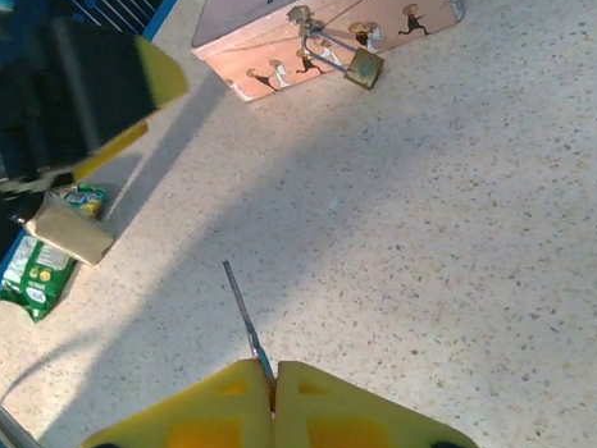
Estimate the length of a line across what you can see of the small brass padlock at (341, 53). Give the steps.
Real size ≈ 9.5 cm
Opposite edges: (287, 16), (376, 78)
Size in the image = √((376 − 287)² + (78 − 16)²) = 108 px
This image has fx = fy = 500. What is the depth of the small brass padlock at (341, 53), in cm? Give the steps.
Depth = focal length × real size / size in the image = 500 × 9.5 / 108 = 44.0 cm
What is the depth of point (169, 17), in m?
0.795
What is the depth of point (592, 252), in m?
0.277
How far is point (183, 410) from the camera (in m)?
0.073
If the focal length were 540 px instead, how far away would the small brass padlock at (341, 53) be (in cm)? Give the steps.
Depth = focal length × real size / size in the image = 540 × 9.5 / 108 = 47.5 cm
